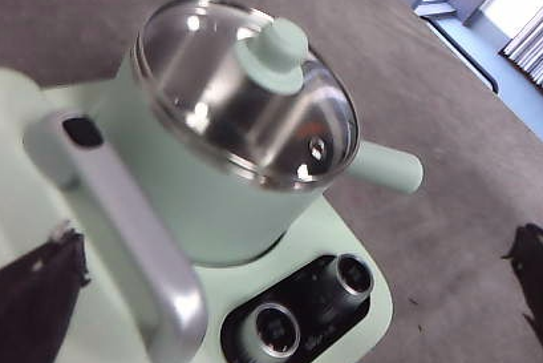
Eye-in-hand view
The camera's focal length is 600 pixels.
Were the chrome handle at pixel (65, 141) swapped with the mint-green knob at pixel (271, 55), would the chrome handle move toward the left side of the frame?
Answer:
No.
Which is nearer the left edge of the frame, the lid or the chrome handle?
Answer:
The chrome handle.
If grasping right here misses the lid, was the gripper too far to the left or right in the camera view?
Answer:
Right.
